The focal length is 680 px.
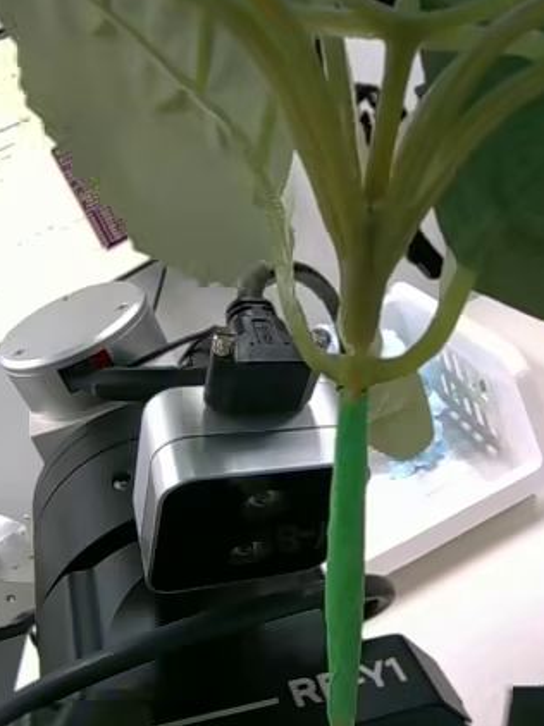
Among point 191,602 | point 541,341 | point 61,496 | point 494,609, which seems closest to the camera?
point 191,602

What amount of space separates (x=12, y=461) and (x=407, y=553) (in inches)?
80.79

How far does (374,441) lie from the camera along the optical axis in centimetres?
62.9

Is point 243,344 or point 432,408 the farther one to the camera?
point 432,408

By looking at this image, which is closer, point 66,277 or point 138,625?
point 138,625

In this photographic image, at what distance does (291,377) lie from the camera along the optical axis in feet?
0.43

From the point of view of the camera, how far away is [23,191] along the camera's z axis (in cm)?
164.8

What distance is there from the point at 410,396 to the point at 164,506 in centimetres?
48.1

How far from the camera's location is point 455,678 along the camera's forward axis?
0.43 m

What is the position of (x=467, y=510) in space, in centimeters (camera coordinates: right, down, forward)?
(14.8, 11.2, 50.4)

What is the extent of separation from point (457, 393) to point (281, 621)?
0.49m

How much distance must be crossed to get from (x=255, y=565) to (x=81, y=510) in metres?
0.07

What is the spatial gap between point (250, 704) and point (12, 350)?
0.571 ft

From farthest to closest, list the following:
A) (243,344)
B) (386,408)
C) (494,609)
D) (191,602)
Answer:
(386,408), (494,609), (191,602), (243,344)

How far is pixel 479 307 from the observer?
0.86 metres

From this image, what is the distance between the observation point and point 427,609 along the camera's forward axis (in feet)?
1.60

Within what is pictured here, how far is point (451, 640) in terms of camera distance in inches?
17.90

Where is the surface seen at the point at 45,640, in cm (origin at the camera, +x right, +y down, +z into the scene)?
(-6.1, 7.5, 18.5)

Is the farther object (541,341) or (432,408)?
(541,341)

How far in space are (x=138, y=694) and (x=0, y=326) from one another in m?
1.63

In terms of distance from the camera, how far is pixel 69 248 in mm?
1721

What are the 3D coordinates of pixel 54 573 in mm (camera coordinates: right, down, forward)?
(-62, 61, 197)

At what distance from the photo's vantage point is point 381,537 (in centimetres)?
56.3
